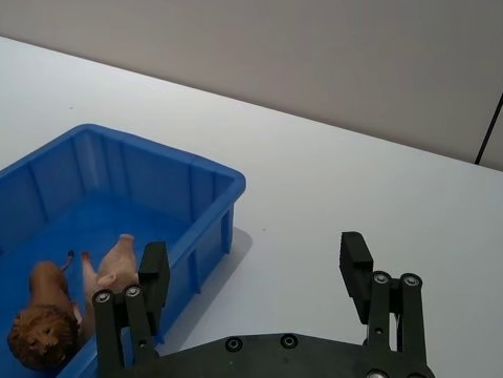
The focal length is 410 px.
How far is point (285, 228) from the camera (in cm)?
38.6
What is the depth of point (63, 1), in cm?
66.3
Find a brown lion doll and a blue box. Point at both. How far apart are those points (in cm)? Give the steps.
Brown lion doll: pixel (42, 339), depth: about 21.9 cm
Blue box: pixel (99, 184), depth: about 41.1 cm
Offset in the image plane: about 7.4 cm
Depth offset = 41.1 - 21.9 = 19.2 cm
Total distance = sqrt(offset in the image plane^2 + depth offset^2) = sqrt(7.4^2 + 19.2^2) = 20.6 cm
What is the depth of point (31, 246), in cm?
34.9
